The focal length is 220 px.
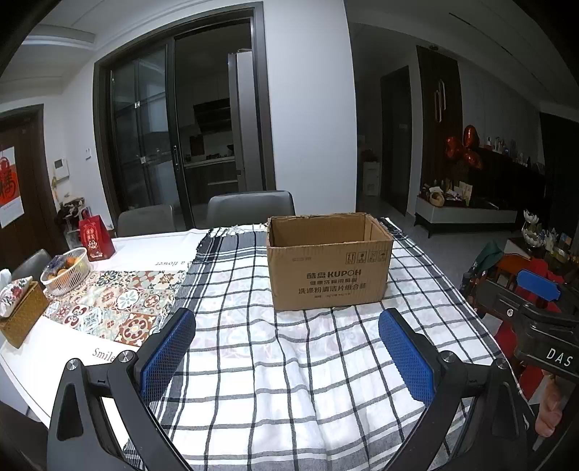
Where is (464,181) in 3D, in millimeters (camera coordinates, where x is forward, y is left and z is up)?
(2050, -2226, 816)

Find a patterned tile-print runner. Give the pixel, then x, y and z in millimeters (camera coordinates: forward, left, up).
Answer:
(119,300), at (478, 464, -151)

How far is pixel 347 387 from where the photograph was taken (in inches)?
11.08

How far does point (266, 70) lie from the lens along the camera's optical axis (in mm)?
1142

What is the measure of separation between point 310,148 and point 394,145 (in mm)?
2159

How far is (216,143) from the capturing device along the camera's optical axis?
3.428m

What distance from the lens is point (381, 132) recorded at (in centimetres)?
313.0

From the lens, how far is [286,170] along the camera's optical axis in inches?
58.66

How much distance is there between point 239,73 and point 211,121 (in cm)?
220.1

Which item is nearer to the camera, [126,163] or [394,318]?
[394,318]

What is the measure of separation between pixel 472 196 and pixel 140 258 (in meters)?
3.210

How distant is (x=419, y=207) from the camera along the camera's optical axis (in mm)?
2288

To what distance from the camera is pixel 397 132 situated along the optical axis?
8.539 feet

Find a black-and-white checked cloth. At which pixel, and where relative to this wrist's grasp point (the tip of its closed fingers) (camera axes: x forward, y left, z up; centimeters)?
(253, 290), offset (38.5, 7.9, -6.8)

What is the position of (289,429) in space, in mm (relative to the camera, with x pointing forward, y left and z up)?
(229, -4, -250)

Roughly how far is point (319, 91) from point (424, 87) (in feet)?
5.242

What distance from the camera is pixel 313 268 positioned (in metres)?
0.390

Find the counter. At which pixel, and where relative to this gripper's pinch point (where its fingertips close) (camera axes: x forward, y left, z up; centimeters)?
(274, 369), offset (19.4, 1.9, -16.6)

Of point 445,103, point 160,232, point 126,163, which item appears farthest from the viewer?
point 445,103

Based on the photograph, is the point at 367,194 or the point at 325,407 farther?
the point at 367,194
